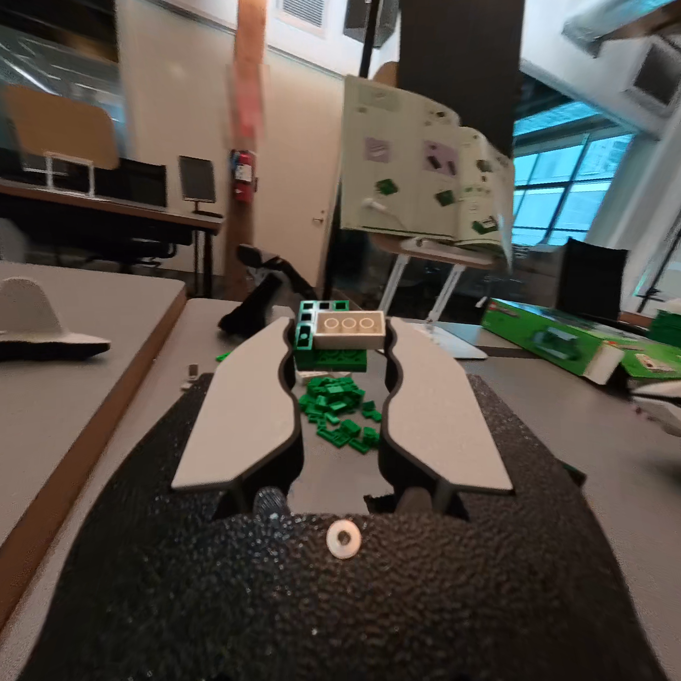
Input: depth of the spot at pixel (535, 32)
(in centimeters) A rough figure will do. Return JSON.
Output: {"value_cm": 232}
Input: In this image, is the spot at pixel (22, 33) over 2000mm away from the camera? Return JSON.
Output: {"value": true}
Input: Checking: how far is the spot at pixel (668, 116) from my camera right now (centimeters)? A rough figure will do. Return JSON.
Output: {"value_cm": 304}
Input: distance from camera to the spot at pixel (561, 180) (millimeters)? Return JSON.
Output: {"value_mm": 4351}
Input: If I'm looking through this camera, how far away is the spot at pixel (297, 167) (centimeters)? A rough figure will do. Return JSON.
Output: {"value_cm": 338}
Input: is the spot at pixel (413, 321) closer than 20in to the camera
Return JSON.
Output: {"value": false}
